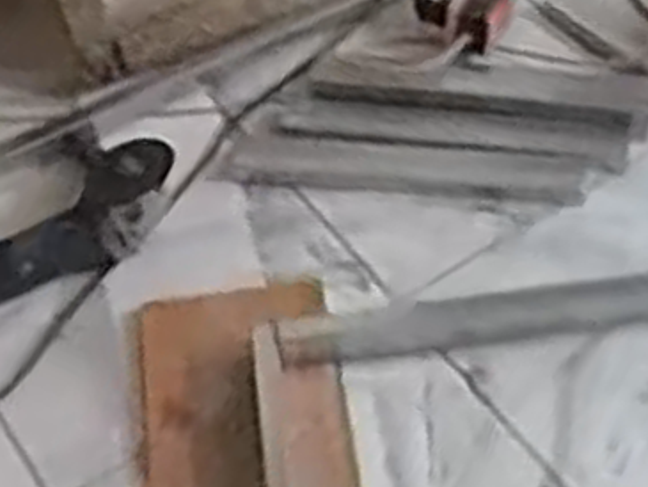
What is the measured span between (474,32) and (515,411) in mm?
570

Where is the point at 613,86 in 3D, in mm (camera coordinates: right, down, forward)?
(375, -204, 1756)

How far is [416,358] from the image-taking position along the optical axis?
1.483m

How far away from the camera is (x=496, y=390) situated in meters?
1.458

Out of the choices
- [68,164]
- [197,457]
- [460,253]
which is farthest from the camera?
[68,164]

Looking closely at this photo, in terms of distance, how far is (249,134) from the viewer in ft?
5.816

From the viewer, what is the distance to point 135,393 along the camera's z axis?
1.504 metres

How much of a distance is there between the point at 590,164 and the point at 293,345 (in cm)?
45.7

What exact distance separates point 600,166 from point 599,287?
216 mm

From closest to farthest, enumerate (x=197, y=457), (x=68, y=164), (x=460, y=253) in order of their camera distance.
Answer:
(x=197, y=457) → (x=460, y=253) → (x=68, y=164)

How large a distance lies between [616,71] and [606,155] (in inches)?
5.71

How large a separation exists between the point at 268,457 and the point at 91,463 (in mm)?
203

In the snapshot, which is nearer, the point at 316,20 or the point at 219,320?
the point at 219,320

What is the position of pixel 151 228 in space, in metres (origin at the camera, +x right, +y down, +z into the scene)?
(-0.202, -0.018, 1.581)

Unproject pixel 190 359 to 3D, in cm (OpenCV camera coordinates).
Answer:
(-14.9, 13.0, 150.8)

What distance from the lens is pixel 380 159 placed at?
169.9 cm

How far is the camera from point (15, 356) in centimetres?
156.5

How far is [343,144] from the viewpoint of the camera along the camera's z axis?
1.728 meters

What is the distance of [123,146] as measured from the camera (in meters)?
1.723

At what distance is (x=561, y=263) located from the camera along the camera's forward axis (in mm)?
1561

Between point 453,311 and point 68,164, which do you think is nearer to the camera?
point 453,311

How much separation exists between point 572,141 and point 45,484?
0.764 m
